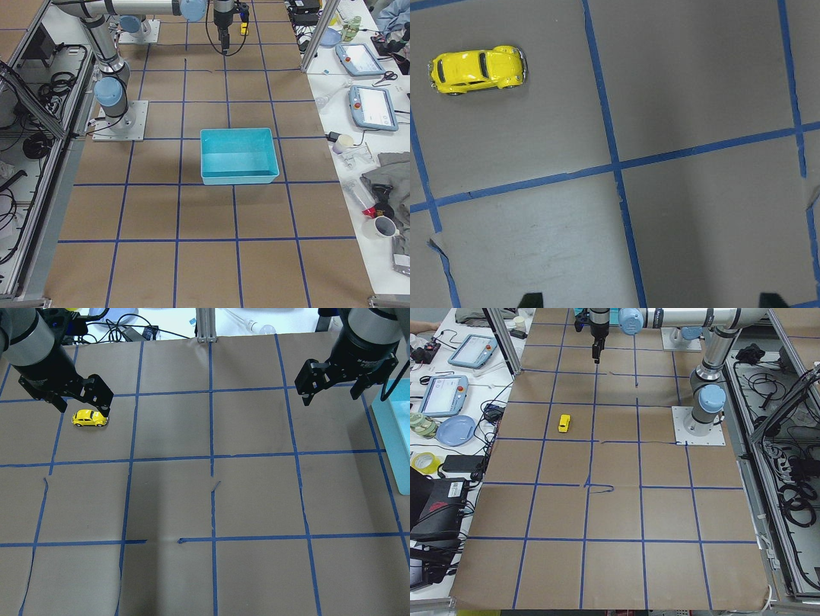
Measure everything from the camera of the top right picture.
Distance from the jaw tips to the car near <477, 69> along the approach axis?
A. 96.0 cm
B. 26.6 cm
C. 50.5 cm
B.
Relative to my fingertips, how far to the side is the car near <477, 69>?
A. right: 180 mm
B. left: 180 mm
B.
